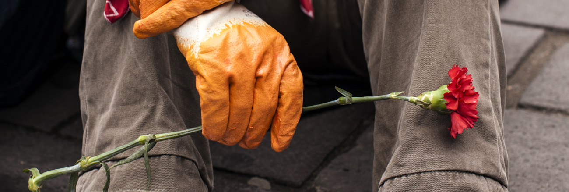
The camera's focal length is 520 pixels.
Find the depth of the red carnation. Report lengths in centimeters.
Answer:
About 47.3 cm
